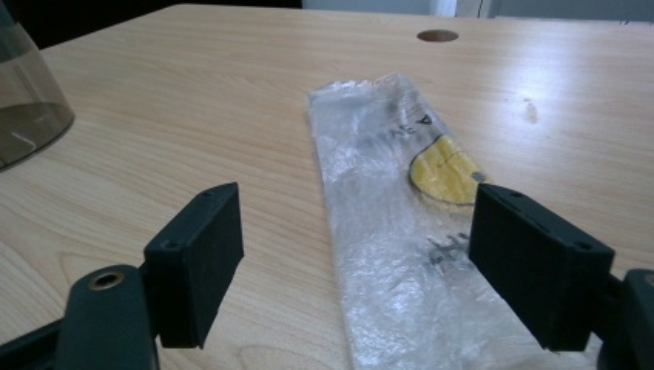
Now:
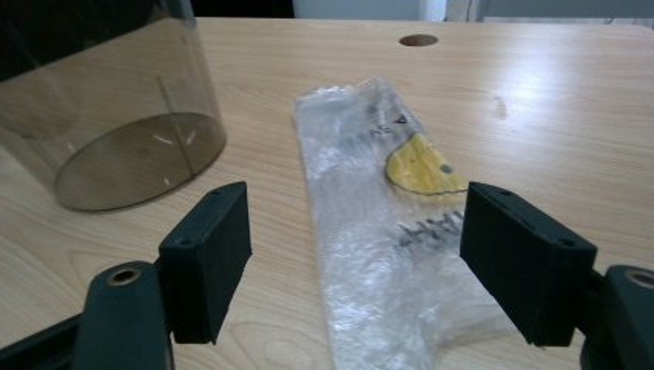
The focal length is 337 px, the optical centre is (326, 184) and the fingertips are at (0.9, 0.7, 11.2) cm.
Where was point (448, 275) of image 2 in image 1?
[489, 302]
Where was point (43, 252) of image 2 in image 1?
[32, 253]
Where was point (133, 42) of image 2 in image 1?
[138, 27]
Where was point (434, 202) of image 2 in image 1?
[466, 214]
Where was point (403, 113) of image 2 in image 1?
[427, 112]
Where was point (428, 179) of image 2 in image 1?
[458, 187]
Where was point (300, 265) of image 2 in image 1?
[315, 280]
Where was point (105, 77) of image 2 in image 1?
[107, 64]
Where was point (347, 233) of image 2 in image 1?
[371, 246]
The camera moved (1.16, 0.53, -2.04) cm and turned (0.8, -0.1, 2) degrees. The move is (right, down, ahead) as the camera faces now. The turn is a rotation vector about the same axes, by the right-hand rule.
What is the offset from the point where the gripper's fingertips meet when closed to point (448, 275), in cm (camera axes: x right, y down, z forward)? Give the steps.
In image 1: (489, 302)
Lens distortion: small
Corrected for the turn = (489, 302) rotated by (-0.8, 0.1, -2) degrees = (495, 302)
Disparity in x = 495 - 448 = 47 px
Pixels from centre = 495 - 326 = 169 px
Depth = (focal length * move right - pixels from centre * move ahead) / disparity = (337 * 1.16 - 169 * (-2.04)) / 47 = (390.92 - (-344.76)) / 47 = 735.68 / 47 = 15.7 cm
Right of the camera = (x - centre x) * depth / focal length = (448 - 326) * 15.7 / 337 = 5.7 cm
Down from the camera = (y - centre y) * depth / focal length = (275 - 184) * 15.7 / 337 = 4.2 cm
Offset = (right, down, depth) - fingertips = (5.7, 4.2, 15.7) - (0.9, 0.7, 11.2) = (4.8, 3.5, 4.5) cm
Would the fingertips close on that exact spot? no
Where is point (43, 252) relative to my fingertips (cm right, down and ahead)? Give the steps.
In image 1: (32, 253)
Lens distortion: small
Corrected for the turn = (32, 253) rotated by (-0.8, 0.1, -2) degrees = (35, 268)
Disparity in y = 268 - 252 = 16 px
Pixels from centre = 268 - 184 = 84 px
Depth = (focal length * move down - pixels from centre * move ahead) / disparity = (337 * 0.53 - 84 * (-2.04)) / 16 = (178.61 - (-171.36)) / 16 = 349.97 / 16 = 21.9 cm
Right of the camera: about -18.6 cm
Down from the camera: about 4.5 cm
Offset = (right, down, depth) - fingertips = (-18.6, 4.5, 21.9) - (0.9, 0.7, 11.2) = (-19.5, 3.8, 10.7) cm
Would the fingertips close on that exact spot? no
